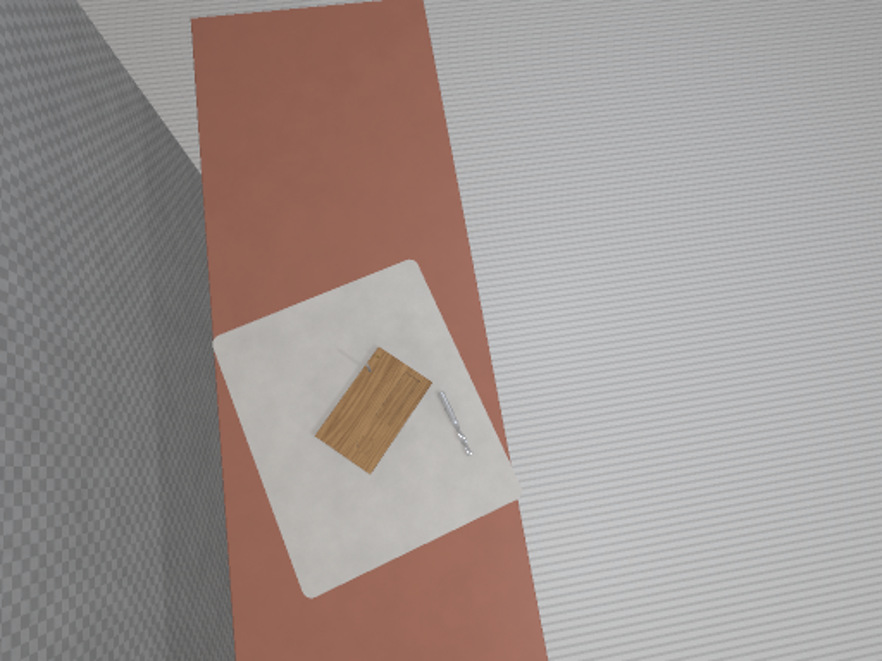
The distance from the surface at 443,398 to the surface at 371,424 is 14.7 cm.
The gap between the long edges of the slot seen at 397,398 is 3.5 cm.
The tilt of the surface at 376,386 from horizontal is 0°.
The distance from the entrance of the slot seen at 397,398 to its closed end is 1.0 cm.
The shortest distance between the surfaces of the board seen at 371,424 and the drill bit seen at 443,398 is 2.2 cm.
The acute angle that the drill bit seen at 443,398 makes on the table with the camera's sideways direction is 65°.
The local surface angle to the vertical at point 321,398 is 90°.
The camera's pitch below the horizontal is 76°.
